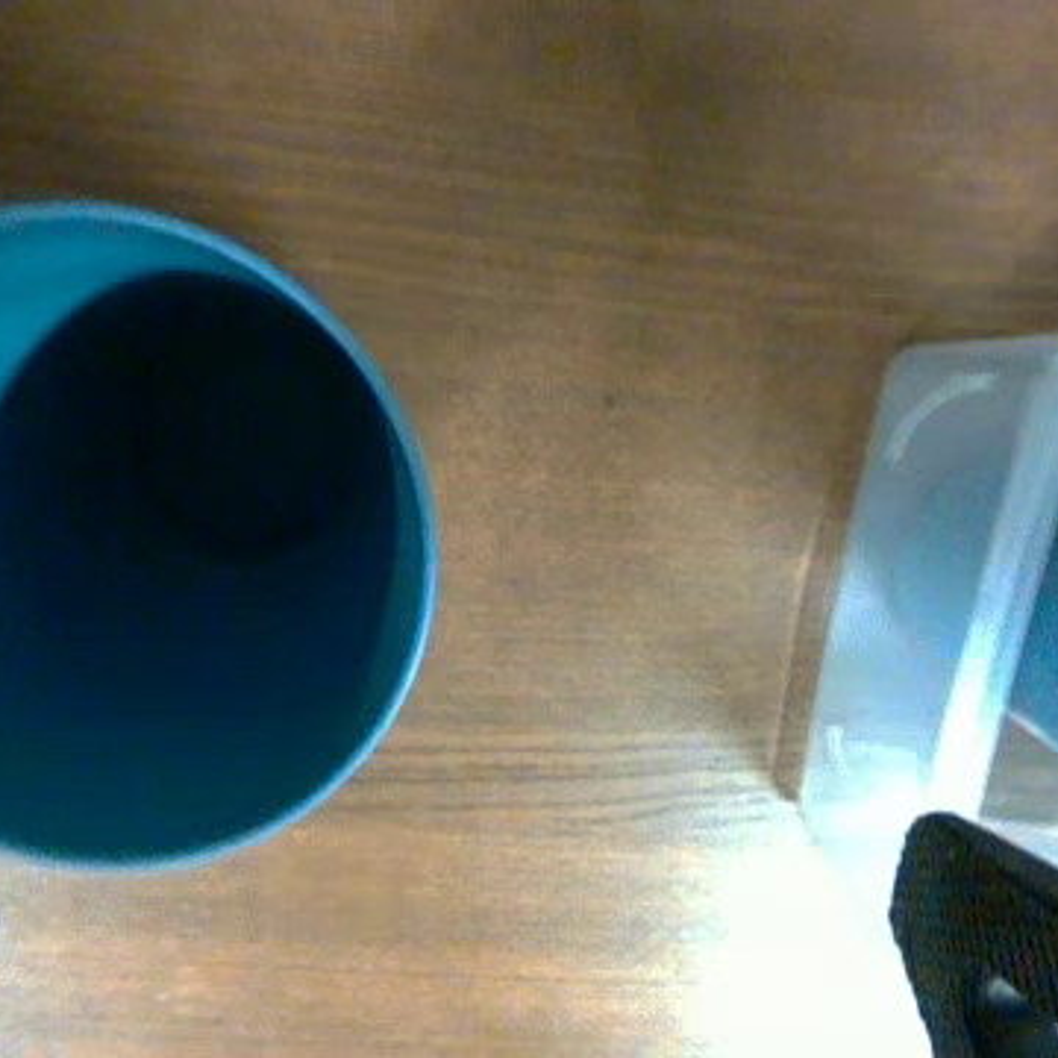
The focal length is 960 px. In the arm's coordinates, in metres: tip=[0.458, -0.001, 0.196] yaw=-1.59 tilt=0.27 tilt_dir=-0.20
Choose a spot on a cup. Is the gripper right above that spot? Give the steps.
Cup: pixel (89, 553)
Going straight down, the gripper lands at: (414, 516)
Error right in the picture ≈ -0.079 m
Error up in the picture ≈ 0.001 m
Picture right, in the arm's axes = (cos(yaw), sin(yaw)) = (cos(-1.59), sin(-1.59)) = (-0.019, -1.000)
Picture up, in the arm's axes = (-sin(yaw), cos(yaw)) = (1.000, -0.019)
Move = error right * picture right + error up * picture up = -0.079 * (-0.019, -1.000) + 0.001 * (1.000, -0.019) = (0.003, 0.079) m
Target = tip + move = (0.458, -0.001) + (0.003, 0.079) = (0.461, 0.078) m
Distance to move = sqrt(0.003^2 + 0.079^2) = 0.079 m
Lined up (within 0.02 m)? 0.079 >= 0.02, so no
